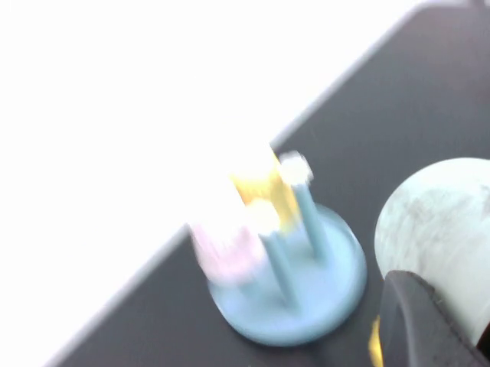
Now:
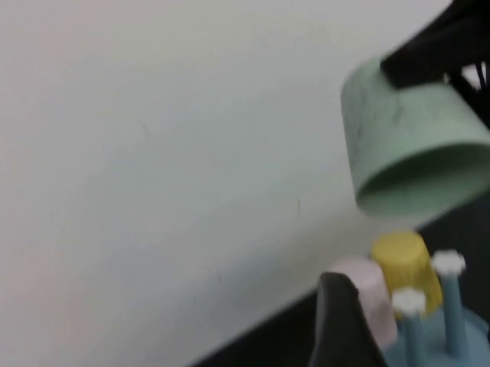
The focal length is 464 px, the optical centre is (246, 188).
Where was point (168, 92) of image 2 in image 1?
out of view
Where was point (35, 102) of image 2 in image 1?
out of view
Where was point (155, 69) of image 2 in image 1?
out of view
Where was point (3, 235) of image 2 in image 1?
out of view
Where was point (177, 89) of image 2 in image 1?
out of view
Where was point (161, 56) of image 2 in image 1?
out of view
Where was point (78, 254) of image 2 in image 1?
out of view
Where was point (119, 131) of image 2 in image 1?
out of view
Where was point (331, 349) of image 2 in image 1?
on the gripper
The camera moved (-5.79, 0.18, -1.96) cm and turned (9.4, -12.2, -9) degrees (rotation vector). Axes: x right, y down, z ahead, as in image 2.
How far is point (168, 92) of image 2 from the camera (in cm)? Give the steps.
Same point in image 1: out of view, so can't triangulate
Depth by eye ≈ 55.3 cm
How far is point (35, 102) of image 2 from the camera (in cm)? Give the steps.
Same point in image 1: out of view, so can't triangulate
Depth by eye ≈ 48.4 cm
